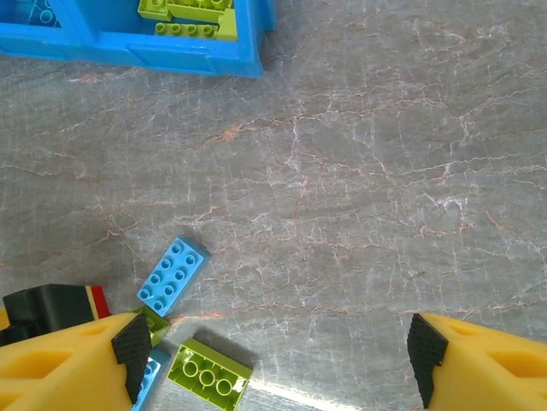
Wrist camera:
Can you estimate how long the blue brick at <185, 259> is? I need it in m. About 0.07 m
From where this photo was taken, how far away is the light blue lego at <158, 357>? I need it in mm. About 291 mm
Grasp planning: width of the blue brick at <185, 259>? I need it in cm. About 3 cm
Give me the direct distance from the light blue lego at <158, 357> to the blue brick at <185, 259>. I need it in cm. About 9 cm
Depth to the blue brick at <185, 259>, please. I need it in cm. About 29 cm
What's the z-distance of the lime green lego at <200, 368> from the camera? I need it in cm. About 28 cm
